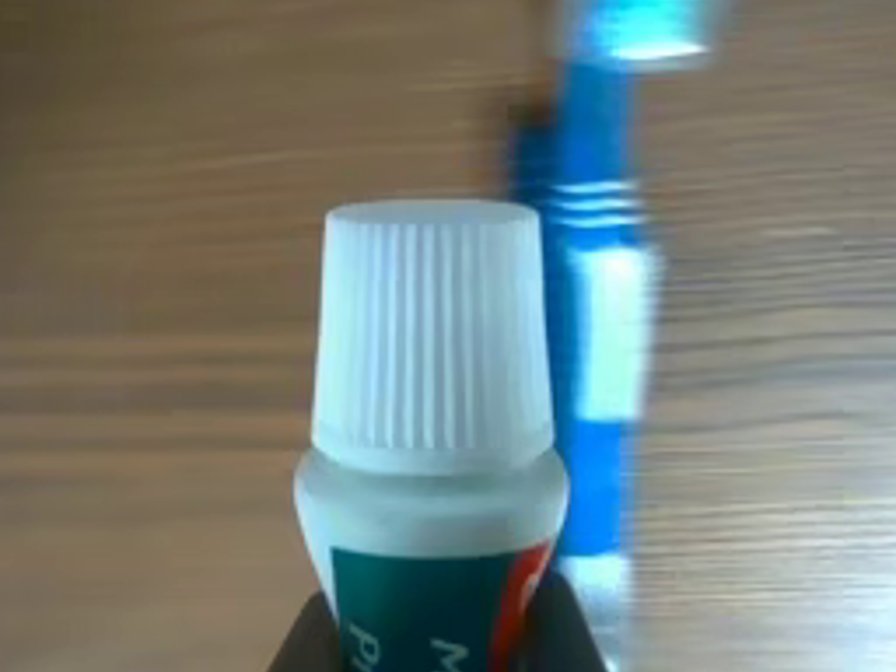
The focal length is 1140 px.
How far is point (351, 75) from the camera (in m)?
0.239
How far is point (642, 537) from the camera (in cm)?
25.5
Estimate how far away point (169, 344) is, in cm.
25.7
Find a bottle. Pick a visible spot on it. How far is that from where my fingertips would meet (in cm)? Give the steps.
Where the fingertips would meet: pixel (383, 652), depth ~ 9.5 cm
Bottle: pixel (432, 477), depth ~ 8.1 cm
Forward = object depth - fingertip depth = 8.1 - 9.5 = -1.4 cm
Right of the fingertips ~ 0.4 cm
Down from the fingertips ~ -1.8 cm
Distance = sqrt(forward**2 + right**2 + down**2) = sqrt((-1.4)**2 + 0.4**2 + (-1.8)**2) = 2.3 cm
